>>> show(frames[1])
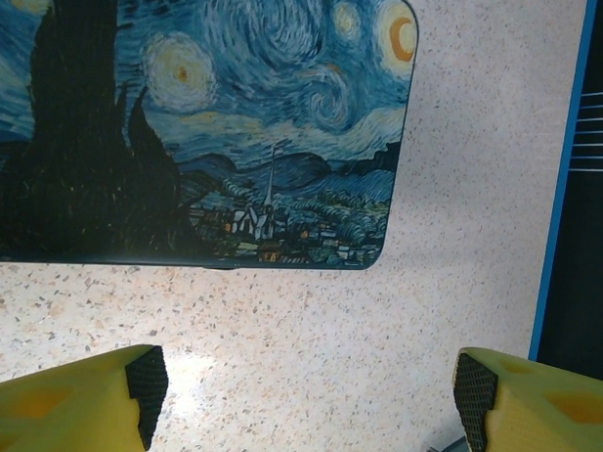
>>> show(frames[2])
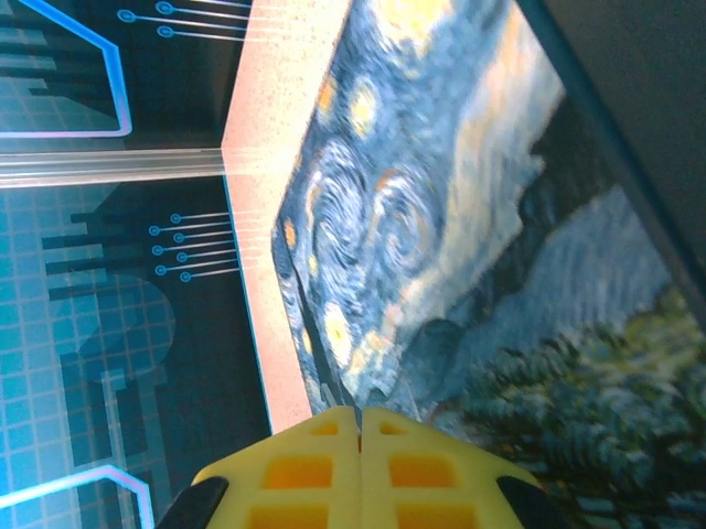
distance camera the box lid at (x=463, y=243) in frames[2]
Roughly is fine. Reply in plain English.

Maybe 8 cm.

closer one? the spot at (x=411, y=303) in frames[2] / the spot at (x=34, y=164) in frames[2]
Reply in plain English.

Should be the spot at (x=411, y=303) in frames[2].

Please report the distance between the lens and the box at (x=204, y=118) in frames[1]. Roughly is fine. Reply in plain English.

Maybe 12 cm.

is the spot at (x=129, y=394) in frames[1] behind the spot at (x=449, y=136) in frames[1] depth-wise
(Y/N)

N

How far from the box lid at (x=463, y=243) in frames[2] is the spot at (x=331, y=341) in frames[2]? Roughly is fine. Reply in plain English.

About 9 cm, straight-line.

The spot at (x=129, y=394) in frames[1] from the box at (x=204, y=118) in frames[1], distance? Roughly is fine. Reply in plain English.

Around 8 cm, point to point.

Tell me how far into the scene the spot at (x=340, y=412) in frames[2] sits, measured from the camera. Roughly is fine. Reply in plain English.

Roughly 9 cm from the viewpoint.

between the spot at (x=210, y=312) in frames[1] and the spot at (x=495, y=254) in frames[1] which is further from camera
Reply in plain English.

I'd go with the spot at (x=495, y=254) in frames[1].

